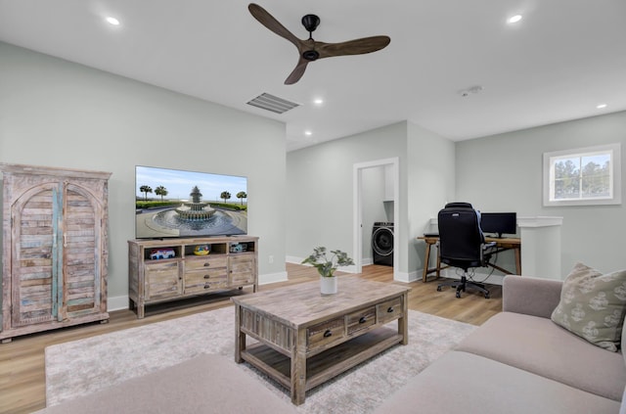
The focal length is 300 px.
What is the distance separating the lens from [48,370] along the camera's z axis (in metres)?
2.06

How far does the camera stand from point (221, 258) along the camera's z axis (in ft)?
12.3

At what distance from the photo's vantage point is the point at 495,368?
126 cm

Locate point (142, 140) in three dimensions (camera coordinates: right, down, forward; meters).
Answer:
(-2.04, -0.80, 3.63)

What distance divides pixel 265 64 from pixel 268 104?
113cm

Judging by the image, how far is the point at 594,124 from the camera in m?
4.61

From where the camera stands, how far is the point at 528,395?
1.06 m

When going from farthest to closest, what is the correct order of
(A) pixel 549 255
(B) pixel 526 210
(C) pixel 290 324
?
1. (B) pixel 526 210
2. (A) pixel 549 255
3. (C) pixel 290 324

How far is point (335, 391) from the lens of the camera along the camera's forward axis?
1.79m

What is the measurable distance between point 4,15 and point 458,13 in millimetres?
3616

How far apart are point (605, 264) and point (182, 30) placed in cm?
619

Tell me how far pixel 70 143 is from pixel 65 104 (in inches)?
15.7

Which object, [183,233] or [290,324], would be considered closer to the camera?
[290,324]

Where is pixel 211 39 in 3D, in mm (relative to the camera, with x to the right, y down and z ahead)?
(-916, -1513, 2746)

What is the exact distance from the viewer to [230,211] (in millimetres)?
4258

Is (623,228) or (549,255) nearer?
(549,255)

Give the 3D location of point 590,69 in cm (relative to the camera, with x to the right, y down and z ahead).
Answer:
(294, -146, 322)

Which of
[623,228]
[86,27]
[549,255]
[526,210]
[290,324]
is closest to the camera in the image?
[290,324]

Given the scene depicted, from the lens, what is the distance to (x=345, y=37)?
2736mm

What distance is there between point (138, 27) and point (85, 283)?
2.37m

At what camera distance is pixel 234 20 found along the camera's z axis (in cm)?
248

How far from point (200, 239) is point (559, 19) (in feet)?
13.1
